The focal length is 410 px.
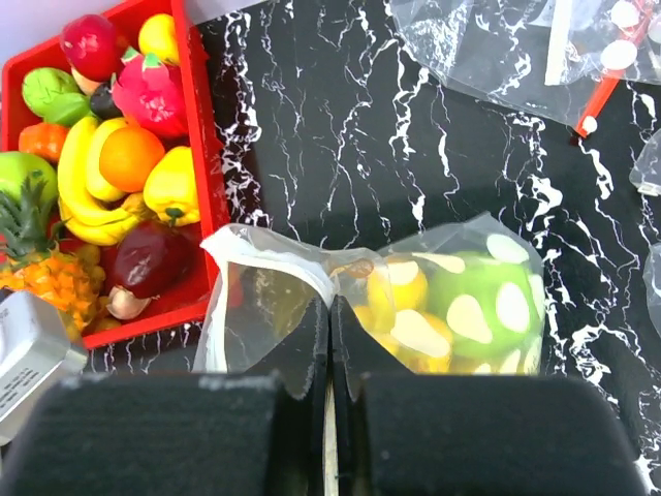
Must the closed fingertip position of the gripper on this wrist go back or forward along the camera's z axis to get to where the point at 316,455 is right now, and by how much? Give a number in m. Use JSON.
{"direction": "back", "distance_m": 0.087}

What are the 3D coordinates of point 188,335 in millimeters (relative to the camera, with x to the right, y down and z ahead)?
(-173, 98, 478)

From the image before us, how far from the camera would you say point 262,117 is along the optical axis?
0.518m

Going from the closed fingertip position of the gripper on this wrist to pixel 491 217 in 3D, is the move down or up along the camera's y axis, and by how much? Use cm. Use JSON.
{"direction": "up", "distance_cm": 5.5}

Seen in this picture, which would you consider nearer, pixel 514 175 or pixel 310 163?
pixel 514 175

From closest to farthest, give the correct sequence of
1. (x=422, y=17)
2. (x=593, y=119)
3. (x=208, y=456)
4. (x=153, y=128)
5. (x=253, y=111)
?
(x=208, y=456) → (x=593, y=119) → (x=422, y=17) → (x=153, y=128) → (x=253, y=111)

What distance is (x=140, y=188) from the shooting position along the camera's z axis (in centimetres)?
46.5

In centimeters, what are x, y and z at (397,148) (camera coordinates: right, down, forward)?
(7.1, -11.7, 45.6)

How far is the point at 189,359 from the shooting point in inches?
18.53

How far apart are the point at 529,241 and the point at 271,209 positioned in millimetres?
284

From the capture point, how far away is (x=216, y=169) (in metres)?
0.483

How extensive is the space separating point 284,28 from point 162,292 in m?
0.381

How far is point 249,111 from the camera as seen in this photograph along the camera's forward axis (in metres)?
0.526

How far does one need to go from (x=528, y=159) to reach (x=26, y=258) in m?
0.530

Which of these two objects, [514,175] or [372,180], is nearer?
[514,175]

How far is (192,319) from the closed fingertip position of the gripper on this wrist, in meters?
0.287

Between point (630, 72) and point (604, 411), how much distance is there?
0.490 m

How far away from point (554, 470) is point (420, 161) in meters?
0.438

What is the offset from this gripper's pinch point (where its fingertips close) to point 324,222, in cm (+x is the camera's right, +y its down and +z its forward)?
(-0.9, -5.3, 31.2)

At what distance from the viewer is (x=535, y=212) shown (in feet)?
1.311

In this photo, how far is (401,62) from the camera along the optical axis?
47.9 cm

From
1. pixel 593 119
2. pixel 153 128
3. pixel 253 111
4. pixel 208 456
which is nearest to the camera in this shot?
pixel 208 456

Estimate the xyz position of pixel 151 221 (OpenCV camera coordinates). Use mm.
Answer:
(-207, -35, 455)

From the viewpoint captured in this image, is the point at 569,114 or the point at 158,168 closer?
the point at 569,114

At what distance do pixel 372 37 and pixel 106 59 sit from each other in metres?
0.329

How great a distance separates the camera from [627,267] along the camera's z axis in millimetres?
366

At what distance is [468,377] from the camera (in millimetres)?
34
